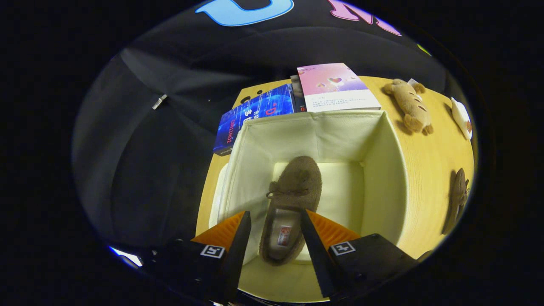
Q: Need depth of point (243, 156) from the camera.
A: around 0.201 m
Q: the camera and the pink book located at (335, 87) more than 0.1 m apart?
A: yep
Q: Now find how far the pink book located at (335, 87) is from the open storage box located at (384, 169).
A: around 0.239 m
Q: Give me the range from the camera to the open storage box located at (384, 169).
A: around 0.145 m
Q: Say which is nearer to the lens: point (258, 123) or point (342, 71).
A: point (258, 123)
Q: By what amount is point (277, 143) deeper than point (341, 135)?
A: around 0.057 m
